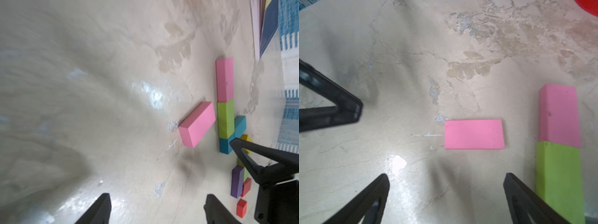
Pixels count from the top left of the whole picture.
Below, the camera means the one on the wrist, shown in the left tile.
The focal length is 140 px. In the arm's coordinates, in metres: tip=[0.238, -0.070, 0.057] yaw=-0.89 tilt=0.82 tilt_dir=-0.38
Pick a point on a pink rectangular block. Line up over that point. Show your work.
Pink rectangular block: at (198, 125)
Spot straight below the gripper: (127, 177)
Offset right in the picture ≈ 0.086 m
Offset up in the picture ≈ 0.039 m
Picture right, in the arm's axes = (cos(yaw), sin(yaw)) = (cos(-0.89), sin(-0.89)) = (0.629, -0.777)
Picture up, in the arm's axes = (-sin(yaw), cos(yaw)) = (0.777, 0.629)
Move = offset right * picture right + offset up * picture up = 0.086 * (0.629, -0.777) + 0.039 * (0.777, 0.629) = (0.084, -0.042) m
Goal = tip + move = (0.238, -0.070) + (0.084, -0.042) = (0.322, -0.112) m
Distance to move = sqrt(0.084^2 + (-0.042)^2) = 0.094 m
Lined up to begin with (within 0.02 m)? 0.094 >= 0.02, so no
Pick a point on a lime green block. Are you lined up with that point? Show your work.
Lime green block: at (226, 119)
Spot straight below the gripper: (127, 177)
Offset right in the picture ≈ 0.166 m
Offset up in the picture ≈ 0.040 m
Picture right, in the arm's axes = (cos(yaw), sin(yaw)) = (cos(-0.89), sin(-0.89)) = (0.629, -0.777)
Picture up, in the arm's axes = (-sin(yaw), cos(yaw)) = (0.777, 0.629)
Move = offset right * picture right + offset up * picture up = 0.166 * (0.629, -0.777) + 0.040 * (0.777, 0.629) = (0.135, -0.104) m
Goal = tip + move = (0.238, -0.070) + (0.135, -0.104) = (0.373, -0.174) m
Distance to move = sqrt(0.135^2 + (-0.104)^2) = 0.170 m
Lined up (within 0.02 m)? 0.170 >= 0.02, so no
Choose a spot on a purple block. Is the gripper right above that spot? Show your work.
Purple block: at (237, 182)
Spot straight below the gripper: (127, 177)
Offset right in the picture ≈ 0.251 m
Offset up in the picture ≈ -0.091 m
Picture right, in the arm's axes = (cos(yaw), sin(yaw)) = (cos(-0.89), sin(-0.89)) = (0.629, -0.777)
Picture up, in the arm's axes = (-sin(yaw), cos(yaw)) = (0.777, 0.629)
Move = offset right * picture right + offset up * picture up = 0.251 * (0.629, -0.777) + (-0.091) * (0.777, 0.629) = (0.087, -0.252) m
Goal = tip + move = (0.238, -0.070) + (0.087, -0.252) = (0.325, -0.322) m
Distance to move = sqrt(0.087^2 + (-0.252)^2) = 0.267 m
Lined up (within 0.02 m)? 0.267 >= 0.02, so no
